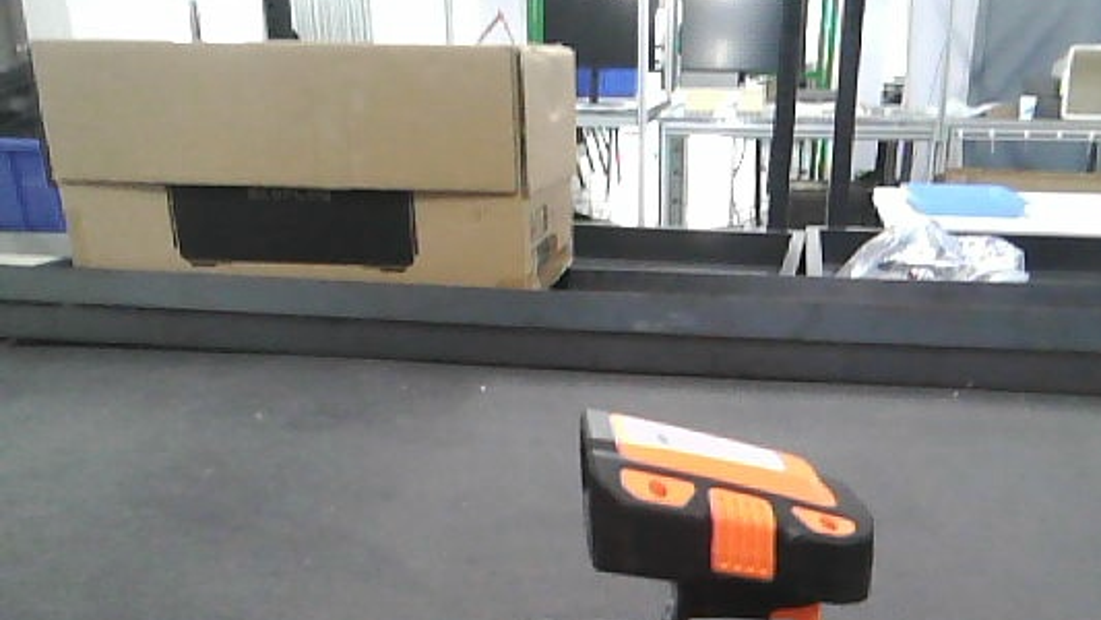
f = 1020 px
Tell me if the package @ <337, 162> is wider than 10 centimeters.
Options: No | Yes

Yes

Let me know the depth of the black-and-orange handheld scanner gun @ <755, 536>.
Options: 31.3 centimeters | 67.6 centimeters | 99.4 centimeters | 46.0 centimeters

31.3 centimeters

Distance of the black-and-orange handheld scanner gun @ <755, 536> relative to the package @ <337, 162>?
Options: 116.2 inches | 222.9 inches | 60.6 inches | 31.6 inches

31.6 inches

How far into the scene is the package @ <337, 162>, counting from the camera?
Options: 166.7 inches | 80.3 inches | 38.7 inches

38.7 inches

